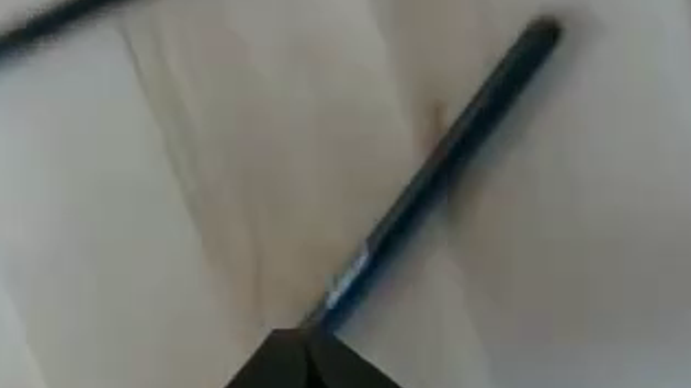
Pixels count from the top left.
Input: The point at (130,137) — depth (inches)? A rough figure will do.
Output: 5
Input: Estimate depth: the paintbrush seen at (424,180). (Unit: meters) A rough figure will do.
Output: 0.13
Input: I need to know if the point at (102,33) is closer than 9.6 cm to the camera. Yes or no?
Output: No.
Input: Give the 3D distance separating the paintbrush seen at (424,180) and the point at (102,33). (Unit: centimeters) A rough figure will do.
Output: 7
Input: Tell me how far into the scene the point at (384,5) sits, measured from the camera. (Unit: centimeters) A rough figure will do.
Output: 12
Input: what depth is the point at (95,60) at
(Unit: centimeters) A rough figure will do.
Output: 13
